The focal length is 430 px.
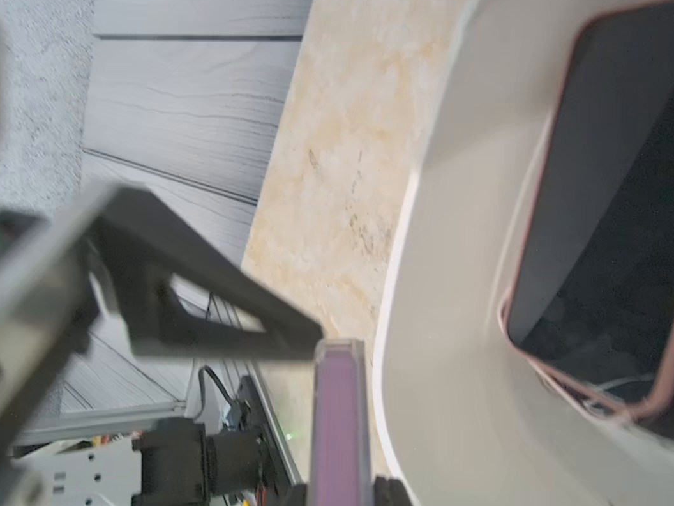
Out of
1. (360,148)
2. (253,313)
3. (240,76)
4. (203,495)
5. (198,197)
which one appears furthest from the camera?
(198,197)

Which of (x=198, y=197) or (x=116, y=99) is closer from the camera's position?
(x=116, y=99)

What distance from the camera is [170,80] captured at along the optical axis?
533mm

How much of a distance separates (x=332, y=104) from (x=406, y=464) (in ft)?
1.114

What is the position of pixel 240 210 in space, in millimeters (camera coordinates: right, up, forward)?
(-146, 60, 653)

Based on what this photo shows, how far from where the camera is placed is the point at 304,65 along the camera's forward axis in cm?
50.8

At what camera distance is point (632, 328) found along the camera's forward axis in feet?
0.555

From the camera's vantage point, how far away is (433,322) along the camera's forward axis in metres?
0.217

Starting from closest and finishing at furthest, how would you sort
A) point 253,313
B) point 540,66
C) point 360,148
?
point 253,313, point 540,66, point 360,148

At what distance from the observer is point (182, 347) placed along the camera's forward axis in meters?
0.149

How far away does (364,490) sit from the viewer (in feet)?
0.275

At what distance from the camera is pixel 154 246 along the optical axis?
0.127 metres

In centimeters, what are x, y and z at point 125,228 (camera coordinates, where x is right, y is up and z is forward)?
(-6.1, 0.7, 12.5)

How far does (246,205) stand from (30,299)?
0.553m

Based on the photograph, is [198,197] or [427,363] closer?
[427,363]

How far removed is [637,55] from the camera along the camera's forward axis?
0.559 ft

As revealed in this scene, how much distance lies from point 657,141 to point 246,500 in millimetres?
540

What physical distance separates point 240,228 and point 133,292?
0.542 m

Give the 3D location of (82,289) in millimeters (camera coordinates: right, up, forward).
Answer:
(-74, -10, 127)

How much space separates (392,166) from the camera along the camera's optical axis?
1.167 ft

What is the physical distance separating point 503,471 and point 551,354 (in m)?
0.060

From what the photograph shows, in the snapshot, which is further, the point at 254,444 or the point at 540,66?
the point at 254,444

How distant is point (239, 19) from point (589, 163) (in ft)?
1.533
